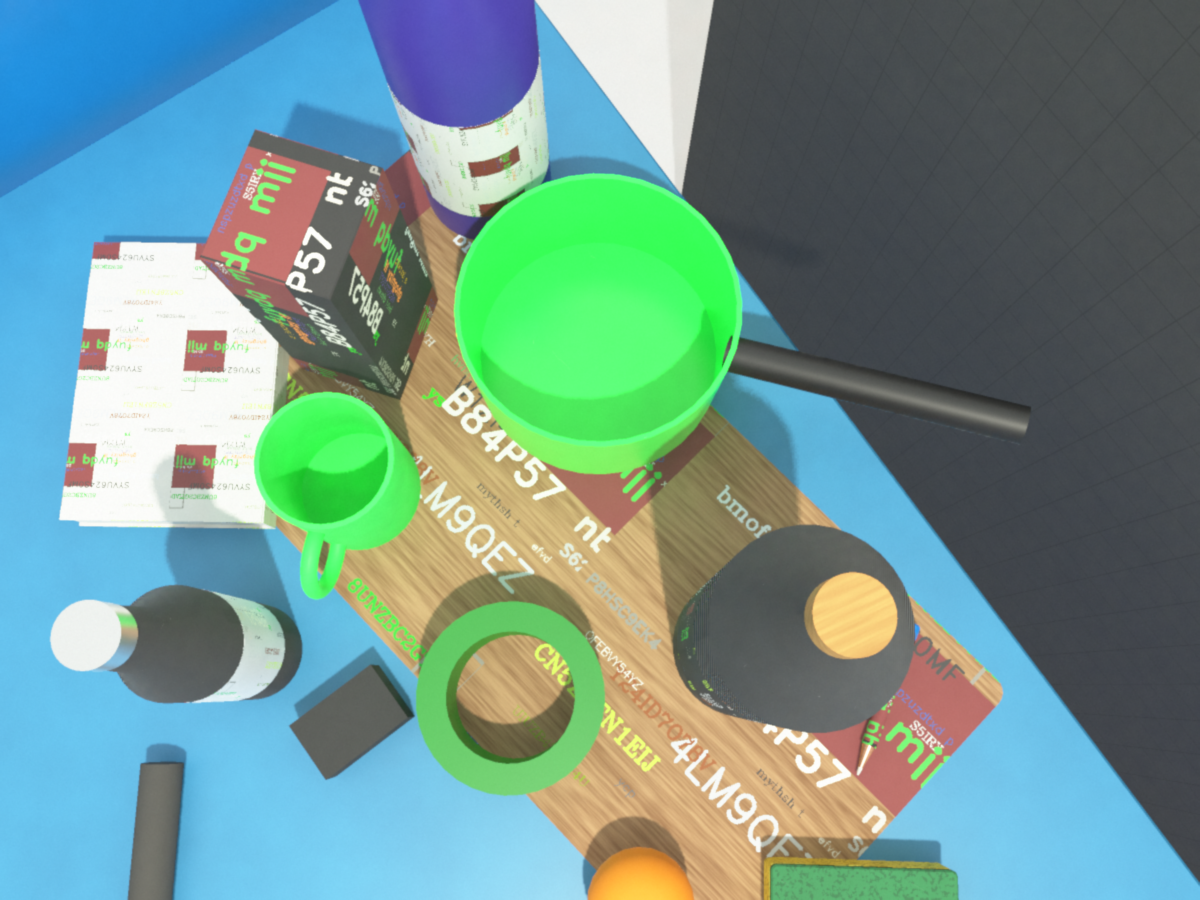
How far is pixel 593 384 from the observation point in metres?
0.716

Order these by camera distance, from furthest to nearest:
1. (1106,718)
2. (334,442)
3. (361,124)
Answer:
(1106,718), (361,124), (334,442)

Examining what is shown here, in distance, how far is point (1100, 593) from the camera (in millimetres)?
1161

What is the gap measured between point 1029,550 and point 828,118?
21.96 inches

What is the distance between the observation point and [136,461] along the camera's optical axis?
2.234ft

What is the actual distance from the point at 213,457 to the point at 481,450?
0.170 meters

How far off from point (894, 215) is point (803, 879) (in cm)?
68.6

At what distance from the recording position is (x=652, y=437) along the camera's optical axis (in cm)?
61.8

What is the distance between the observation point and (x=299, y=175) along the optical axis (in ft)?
1.783

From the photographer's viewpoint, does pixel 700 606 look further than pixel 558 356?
No

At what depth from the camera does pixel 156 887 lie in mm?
631

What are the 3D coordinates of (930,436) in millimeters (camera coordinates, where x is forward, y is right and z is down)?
(1315, 406, -17)

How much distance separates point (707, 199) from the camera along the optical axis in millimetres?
1516

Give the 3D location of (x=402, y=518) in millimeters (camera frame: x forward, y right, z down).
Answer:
(678, -125, 43)

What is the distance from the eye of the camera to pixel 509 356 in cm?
72.0

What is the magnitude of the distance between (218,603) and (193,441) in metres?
0.166

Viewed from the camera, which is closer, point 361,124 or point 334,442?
point 334,442
